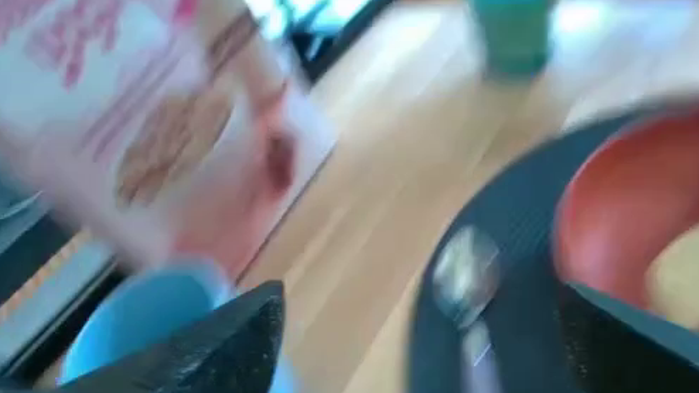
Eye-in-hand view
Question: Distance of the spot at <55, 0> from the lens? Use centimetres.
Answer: I'd estimate 25.2 cm.

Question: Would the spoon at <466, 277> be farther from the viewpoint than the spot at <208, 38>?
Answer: no

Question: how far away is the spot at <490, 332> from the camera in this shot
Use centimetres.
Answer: About 24.9 cm from the camera.

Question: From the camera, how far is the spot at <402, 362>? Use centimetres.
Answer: It's 26.0 cm away.

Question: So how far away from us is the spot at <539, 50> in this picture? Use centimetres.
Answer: Roughly 40.4 cm.

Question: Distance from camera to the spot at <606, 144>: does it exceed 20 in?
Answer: no

